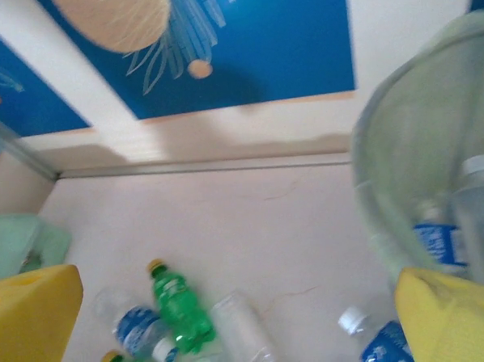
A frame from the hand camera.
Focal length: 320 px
Q: Which side of the white cap near (353,317) is the inner side, facing the green bottle near (188,319), in the image, left or right?
A: Left.
Q: If you stood in front of the camera facing into its lens, which hand would be on the side of the white cap near (353,317): left or right?
A: Left.
